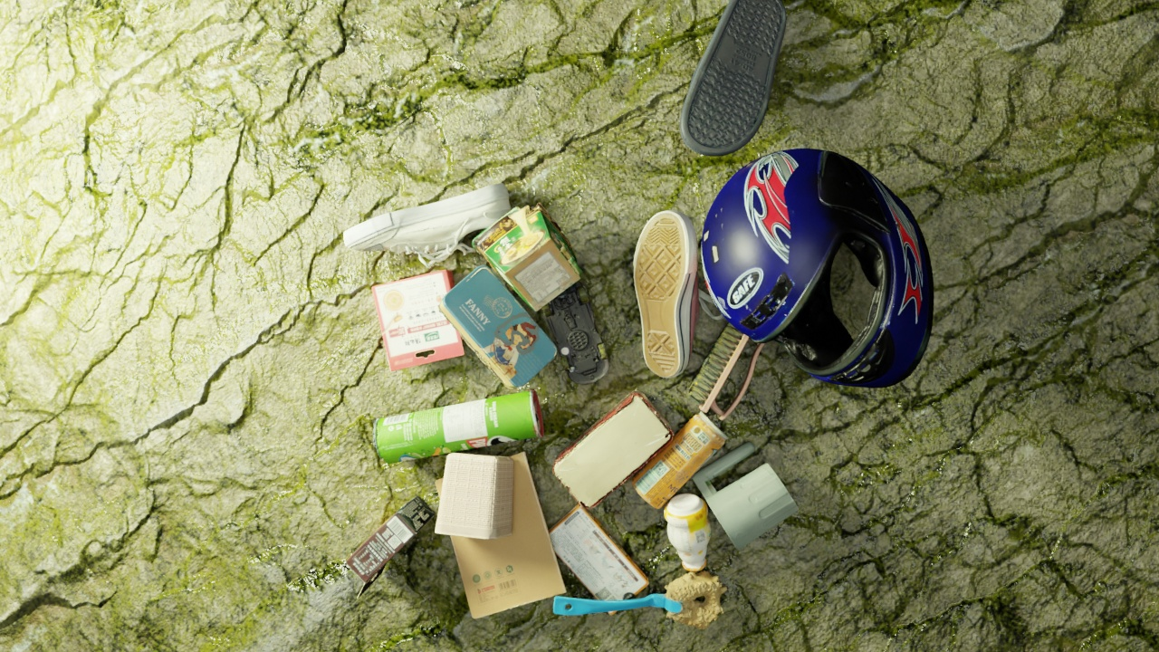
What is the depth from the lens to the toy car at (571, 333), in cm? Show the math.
Opposite edges: (561, 293), (598, 380)
True span across the view ≈ 13.6 cm
Span in pixels = √((598 − 561)² + (380 − 293)²) = 95 px
Focal length ≈ 830 px
Depth = focal length × true span ÷ span in pixels = 830 × 13.6 ÷ 95 = 118.8 cm
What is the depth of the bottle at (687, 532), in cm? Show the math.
Opposite edges: (683, 493), (694, 572)
True span across the view ≈ 11.4 cm
Span in pixels = √((694 − 683)² + (572 − 493)²) = 80 px
Depth = focal length × true span ÷ span in pixels = 830 × 11.4 ÷ 80 = 118.3 cm
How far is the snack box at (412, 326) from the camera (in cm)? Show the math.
Opposite edges: (409, 277), (429, 363)
True span across the view ≈ 12.9 cm
Span in pixels = √((429 − 409)² + (363 − 277)²) = 88 px
Depth = focal length × true span ÷ span in pixels = 830 × 12.9 ÷ 88 = 121.7 cm
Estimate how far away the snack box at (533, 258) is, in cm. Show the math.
Opposite edges: (502, 217), (560, 294)
True span across the view ≈ 13.2 cm
Span in pixels = √((560 − 502)² + (294 − 217)²) = 96 px
Depth = focal length × true span ÷ span in pixels = 830 × 13.2 ÷ 96 = 114.1 cm
